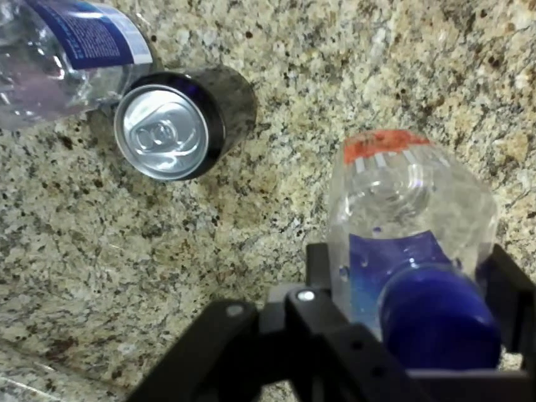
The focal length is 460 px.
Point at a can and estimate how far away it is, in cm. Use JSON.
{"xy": [186, 111], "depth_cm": 25.8}
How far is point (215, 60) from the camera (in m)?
0.360
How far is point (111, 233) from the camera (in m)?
0.425
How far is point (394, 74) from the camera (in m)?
0.356
